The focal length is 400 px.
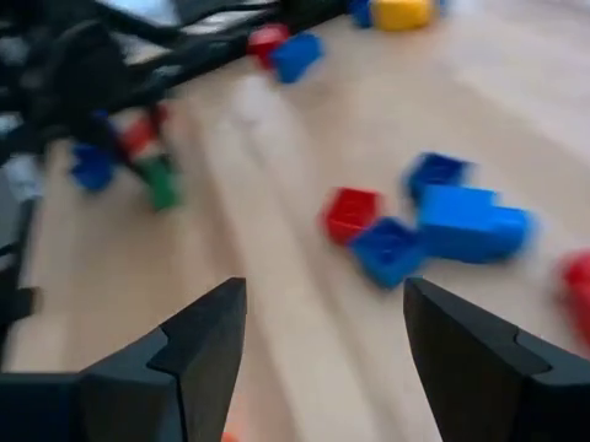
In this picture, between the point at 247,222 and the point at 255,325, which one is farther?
the point at 247,222

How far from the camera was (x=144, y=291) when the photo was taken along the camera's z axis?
292 mm

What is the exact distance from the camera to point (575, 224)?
0.782ft

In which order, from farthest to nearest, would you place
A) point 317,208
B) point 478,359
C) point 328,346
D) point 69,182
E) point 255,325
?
point 69,182
point 317,208
point 255,325
point 328,346
point 478,359

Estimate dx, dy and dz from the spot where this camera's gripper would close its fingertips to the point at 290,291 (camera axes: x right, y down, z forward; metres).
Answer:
(-0.011, 0.027, 0.149)

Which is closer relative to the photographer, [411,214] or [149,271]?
[411,214]

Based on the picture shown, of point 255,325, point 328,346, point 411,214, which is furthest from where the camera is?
point 411,214

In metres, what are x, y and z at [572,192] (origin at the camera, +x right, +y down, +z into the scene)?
(0.175, -0.018, 0.253)

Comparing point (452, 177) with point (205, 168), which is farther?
point (205, 168)

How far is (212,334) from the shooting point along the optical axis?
72 millimetres

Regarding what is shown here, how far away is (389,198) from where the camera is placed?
0.290m

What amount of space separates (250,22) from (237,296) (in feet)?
1.735

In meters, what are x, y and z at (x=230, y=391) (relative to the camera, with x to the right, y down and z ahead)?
(-0.014, 0.038, 0.088)

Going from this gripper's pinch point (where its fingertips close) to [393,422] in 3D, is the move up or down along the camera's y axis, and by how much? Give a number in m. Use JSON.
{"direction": "down", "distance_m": 0.079}

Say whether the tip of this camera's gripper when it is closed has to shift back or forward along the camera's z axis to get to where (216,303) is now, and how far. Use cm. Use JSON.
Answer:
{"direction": "back", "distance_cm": 2.5}

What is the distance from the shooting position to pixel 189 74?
1.663ft

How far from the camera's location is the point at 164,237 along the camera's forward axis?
32.6 cm

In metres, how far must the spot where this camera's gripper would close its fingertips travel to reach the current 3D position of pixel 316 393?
0.126

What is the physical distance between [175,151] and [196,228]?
125mm

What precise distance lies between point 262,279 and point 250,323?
3.3cm

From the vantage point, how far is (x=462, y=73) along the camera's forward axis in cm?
36.8

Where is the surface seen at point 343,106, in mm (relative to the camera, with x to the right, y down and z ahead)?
(46, -110, 383)

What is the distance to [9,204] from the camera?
43.0 centimetres

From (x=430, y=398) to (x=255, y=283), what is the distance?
0.190 meters

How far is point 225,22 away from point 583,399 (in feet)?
2.160

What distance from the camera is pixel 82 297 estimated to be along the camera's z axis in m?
0.304

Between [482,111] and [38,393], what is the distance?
1.168ft
